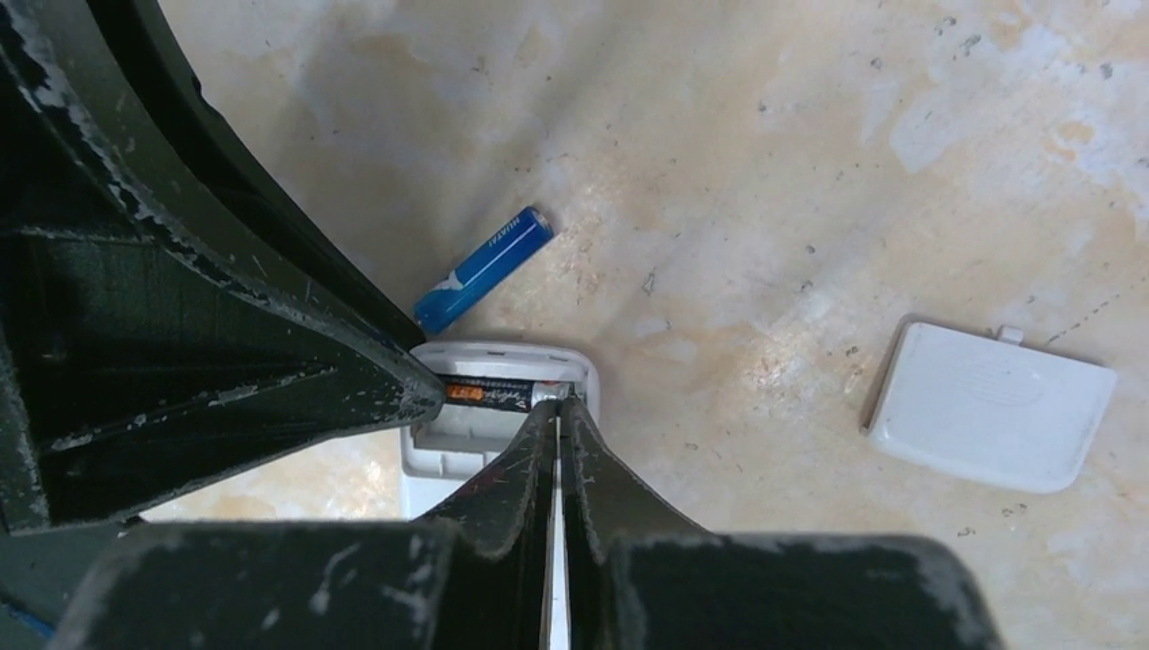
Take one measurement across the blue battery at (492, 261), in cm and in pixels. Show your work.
Physical span ≈ 4.4 cm
Edge pixels: (419, 324), (544, 218)
Span in pixels = √((544 - 419)² + (324 - 218)²) = 164 px
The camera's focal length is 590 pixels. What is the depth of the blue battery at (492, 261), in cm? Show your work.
Distance from the camera = focal length · physical span / span in pixels = 590 · 4.4 / 164 = 15.8 cm
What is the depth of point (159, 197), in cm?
7.6
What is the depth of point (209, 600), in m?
0.03
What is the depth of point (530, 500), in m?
0.09
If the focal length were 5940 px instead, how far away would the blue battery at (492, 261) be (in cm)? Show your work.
Distance from the camera = focal length · physical span / span in pixels = 5940 · 4.4 / 164 = 159.4 cm
